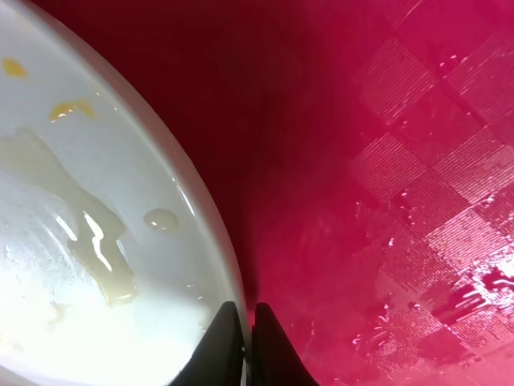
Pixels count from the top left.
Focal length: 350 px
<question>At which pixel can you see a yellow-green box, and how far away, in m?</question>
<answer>I don't see a yellow-green box.</answer>
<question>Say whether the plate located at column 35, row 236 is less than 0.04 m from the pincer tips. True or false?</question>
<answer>false</answer>
